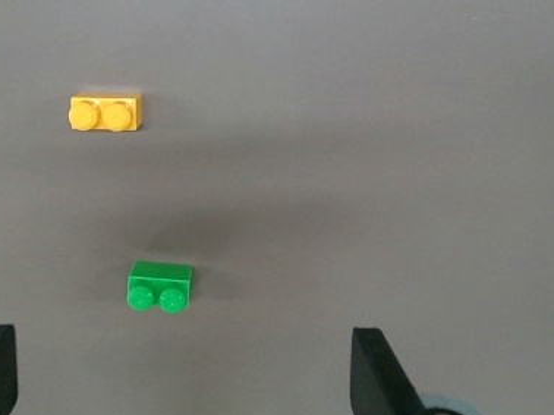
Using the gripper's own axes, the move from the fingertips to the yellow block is 98mm left, 40mm up and 374mm forward.
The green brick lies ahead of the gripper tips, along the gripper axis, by 396mm.
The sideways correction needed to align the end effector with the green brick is 52mm left.
